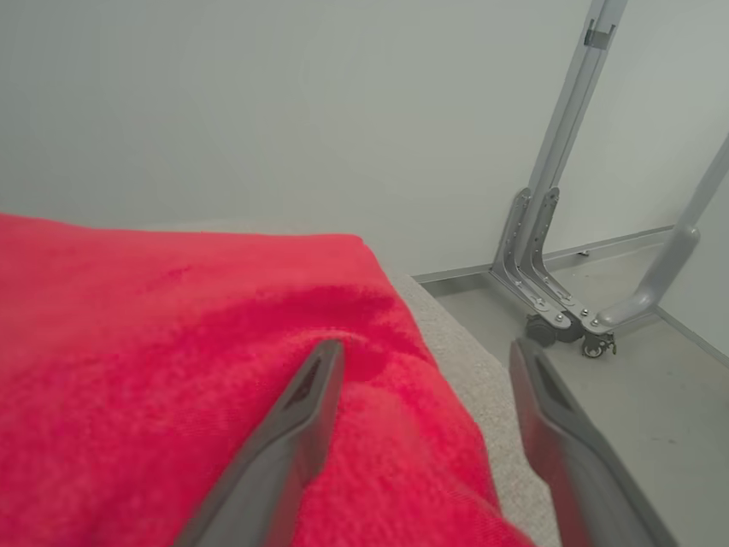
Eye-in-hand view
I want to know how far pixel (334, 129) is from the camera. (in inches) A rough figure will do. Roughly 23 inches from the viewpoint.
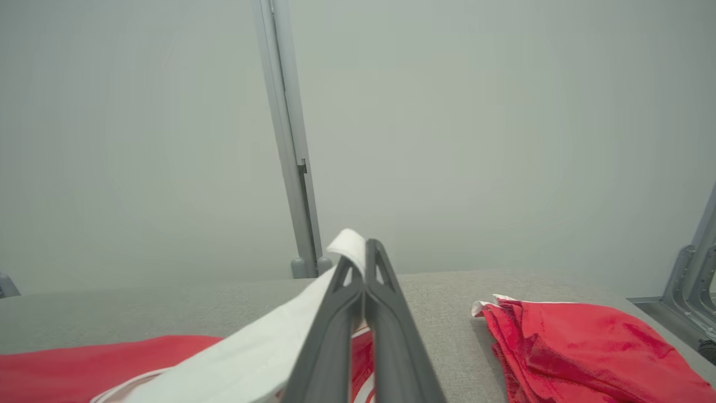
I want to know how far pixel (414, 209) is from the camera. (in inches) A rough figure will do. Roughly 27 inches from the viewpoint.
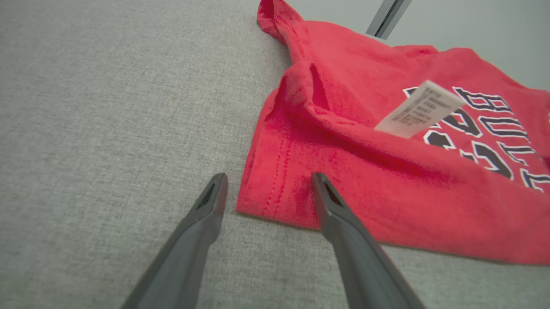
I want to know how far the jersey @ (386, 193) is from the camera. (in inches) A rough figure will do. Roughly 5 inches from the viewpoint.
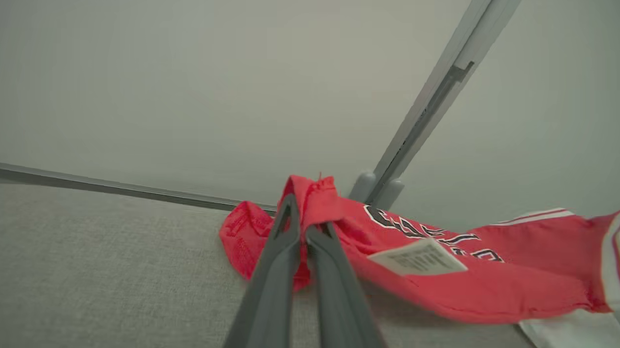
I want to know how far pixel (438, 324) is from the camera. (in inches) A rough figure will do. Roughly 8 inches from the viewpoint.
